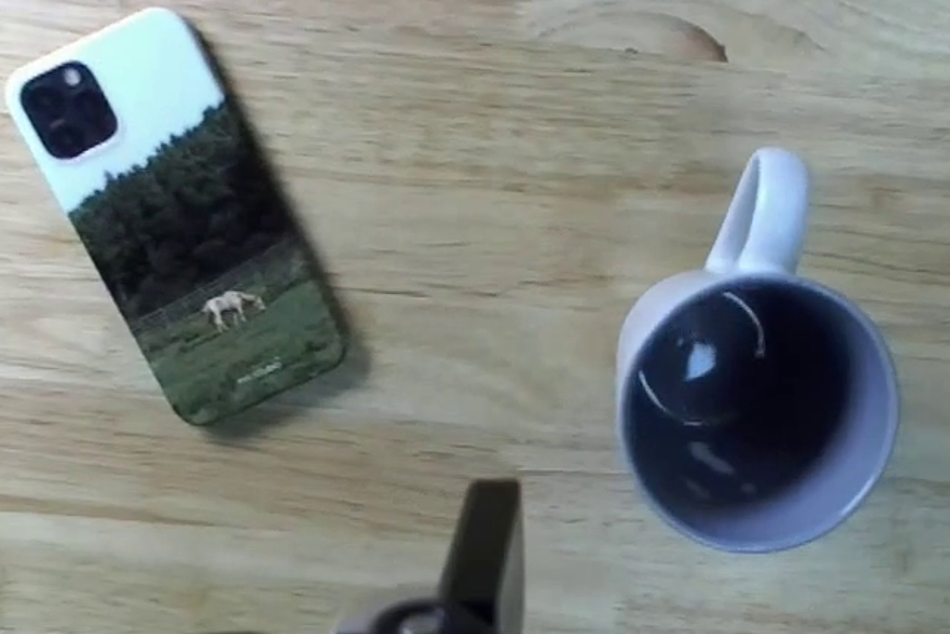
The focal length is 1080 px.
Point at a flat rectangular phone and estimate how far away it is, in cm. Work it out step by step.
Position in the image: (182, 219)
Endpoints: (84, 37), (283, 395)
Apparent size = sqrt((283 - 84)**2 + (395 - 37)**2) = 410 px
True size ~ 15.0 cm
Depth = focal length * true size / apparent size = 1080 * 15.0 / 410 = 39.5 cm
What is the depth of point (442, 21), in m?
0.41
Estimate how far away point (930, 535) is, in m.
0.47
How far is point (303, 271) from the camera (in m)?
0.42
